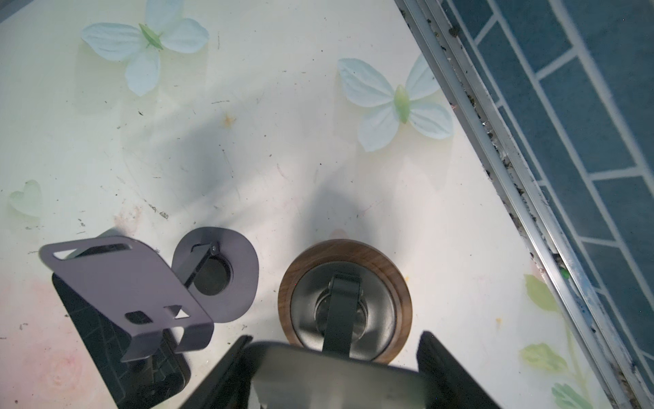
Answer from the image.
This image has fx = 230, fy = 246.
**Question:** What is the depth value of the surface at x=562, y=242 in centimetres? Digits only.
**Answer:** 25.3

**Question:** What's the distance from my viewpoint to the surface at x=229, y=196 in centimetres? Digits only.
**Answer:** 21.6

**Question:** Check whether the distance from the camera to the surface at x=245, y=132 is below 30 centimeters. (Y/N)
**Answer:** Y.

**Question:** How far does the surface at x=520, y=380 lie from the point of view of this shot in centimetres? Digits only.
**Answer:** 20.9

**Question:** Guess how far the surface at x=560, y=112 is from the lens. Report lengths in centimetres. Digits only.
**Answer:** 19.5

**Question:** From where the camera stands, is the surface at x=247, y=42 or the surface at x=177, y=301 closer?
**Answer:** surface at x=177, y=301

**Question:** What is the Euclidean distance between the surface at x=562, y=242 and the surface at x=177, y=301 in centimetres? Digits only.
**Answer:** 36.6

